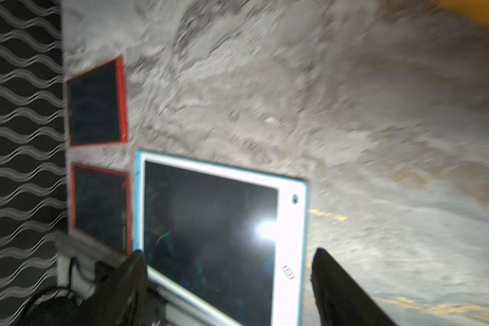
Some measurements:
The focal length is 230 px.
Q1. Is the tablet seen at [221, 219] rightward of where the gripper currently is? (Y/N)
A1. N

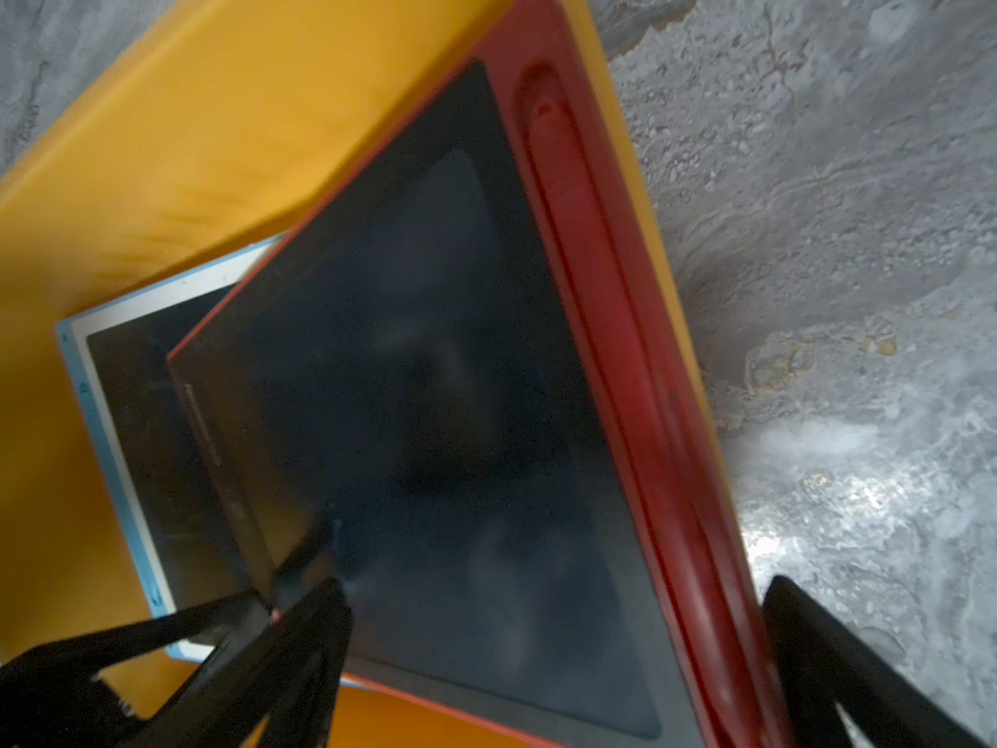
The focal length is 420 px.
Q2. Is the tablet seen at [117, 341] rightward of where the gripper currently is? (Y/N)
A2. N

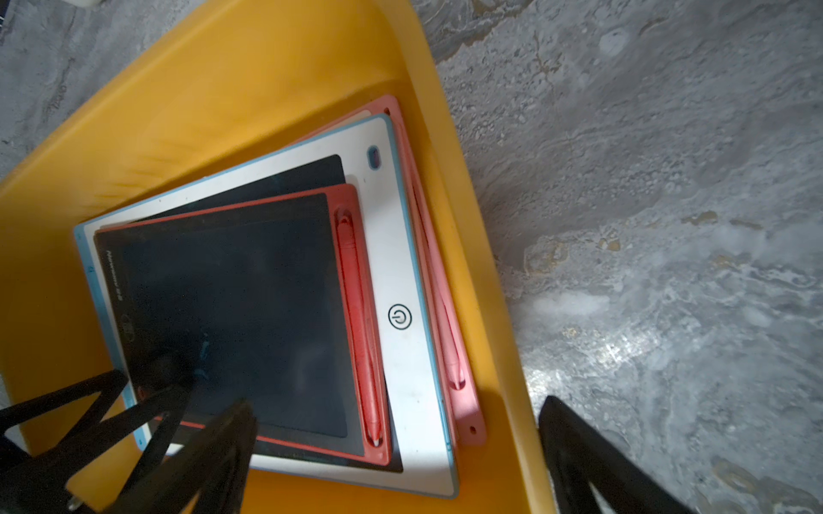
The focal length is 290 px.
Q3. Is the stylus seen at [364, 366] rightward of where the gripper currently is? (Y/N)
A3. N

